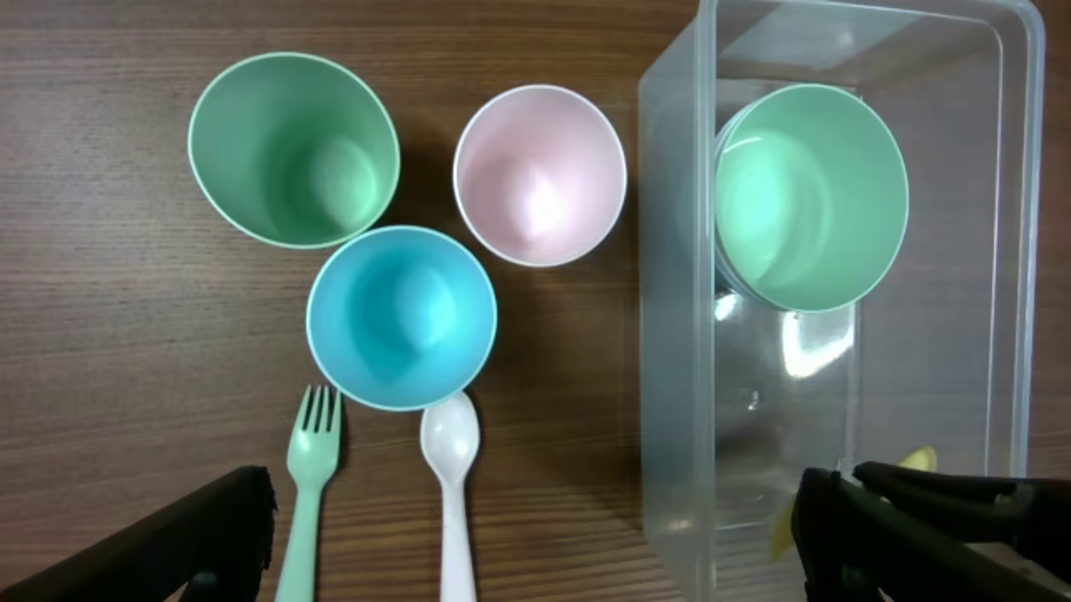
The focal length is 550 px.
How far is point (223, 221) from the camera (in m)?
0.281
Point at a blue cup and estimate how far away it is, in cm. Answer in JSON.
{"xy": [404, 308], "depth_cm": 30.0}
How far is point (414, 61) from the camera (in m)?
0.298
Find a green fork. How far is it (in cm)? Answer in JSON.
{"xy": [318, 425], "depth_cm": 29.3}
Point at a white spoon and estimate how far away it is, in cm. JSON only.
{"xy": [447, 425], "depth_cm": 30.7}
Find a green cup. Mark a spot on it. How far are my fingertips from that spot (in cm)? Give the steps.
Where the fingertips would meet: pixel (531, 494), depth ≈ 9.5 cm
Green cup: pixel (809, 168), depth ≈ 32.8 cm
Ahead = object depth - fingertip depth = 32.8 - 9.5 = 23.3 cm
Right of the fingertips ≈ 16.6 cm
Down from the fingertips ≈ -11.5 cm
Distance = √(ahead² + right² + down²) = √(23.3² + 16.6² + (-11.5)²) = 30.8 cm
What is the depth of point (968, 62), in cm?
29.1
